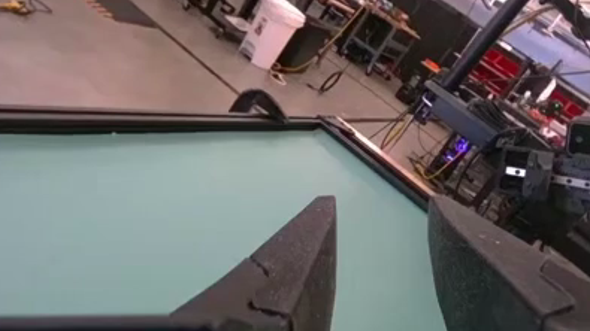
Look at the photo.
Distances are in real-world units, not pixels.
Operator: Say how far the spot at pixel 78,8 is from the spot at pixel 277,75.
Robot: The distance is about 6.0 ft.
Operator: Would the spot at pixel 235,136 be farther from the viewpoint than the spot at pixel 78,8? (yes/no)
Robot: no
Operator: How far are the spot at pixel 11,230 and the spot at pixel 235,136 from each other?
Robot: Close to 1.1 ft.
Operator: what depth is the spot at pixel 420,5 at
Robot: The spot at pixel 420,5 sits about 15.9 ft away.
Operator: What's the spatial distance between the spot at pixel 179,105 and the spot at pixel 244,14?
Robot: About 8.3 ft apart.
